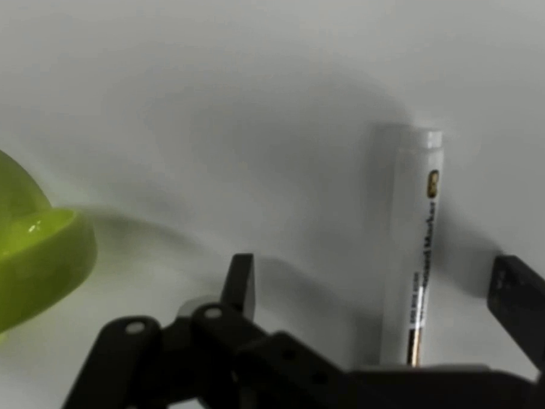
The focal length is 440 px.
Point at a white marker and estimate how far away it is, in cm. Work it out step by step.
Location: (419, 154)
Edge pixels: (391, 245), (432, 249)
Size in pixels = sqrt((432 - 391)^2 + (249 - 245)^2) = 41 px
Actual size ≈ 1.4 cm
Distance from the camera = focal length * actual size / size in pixels = 440 * 1.4 / 41 = 15.0 cm
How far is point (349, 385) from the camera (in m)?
0.083
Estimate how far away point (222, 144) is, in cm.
15.6
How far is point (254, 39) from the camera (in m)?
0.144
